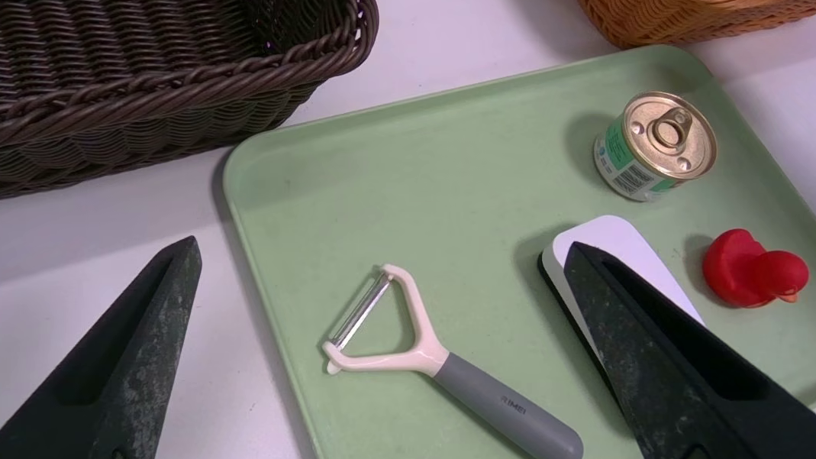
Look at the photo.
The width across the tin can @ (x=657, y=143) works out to 2.9 in.
